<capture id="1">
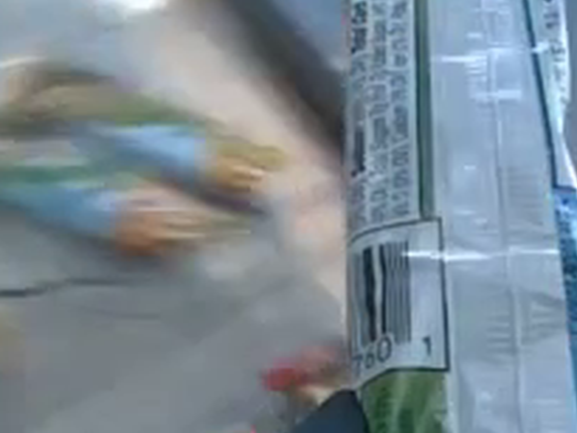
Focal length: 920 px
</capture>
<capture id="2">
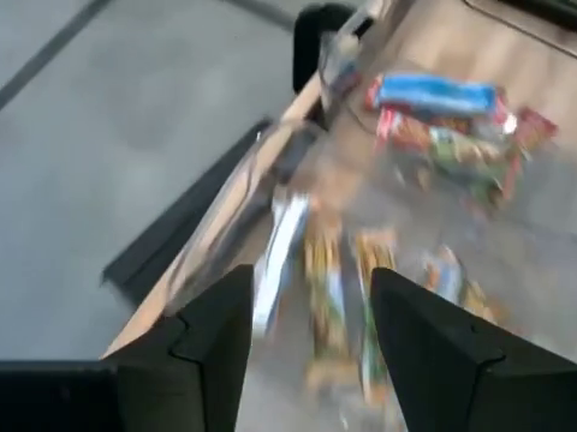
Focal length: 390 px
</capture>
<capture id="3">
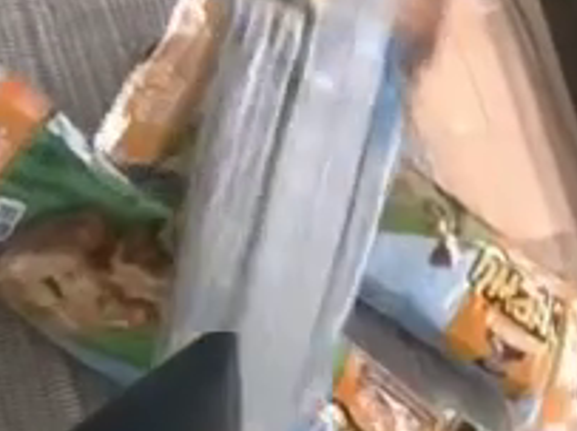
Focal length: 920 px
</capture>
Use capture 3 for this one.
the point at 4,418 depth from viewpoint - 6.8 inches
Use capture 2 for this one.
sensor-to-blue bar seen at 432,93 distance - 15.0 inches
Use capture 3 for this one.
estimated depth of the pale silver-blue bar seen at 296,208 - 6.4 inches
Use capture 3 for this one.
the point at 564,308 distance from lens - 9.0 inches
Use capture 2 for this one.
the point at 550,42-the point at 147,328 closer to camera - The point at 147,328
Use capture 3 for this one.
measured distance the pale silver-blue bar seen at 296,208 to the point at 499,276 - 2.9 inches
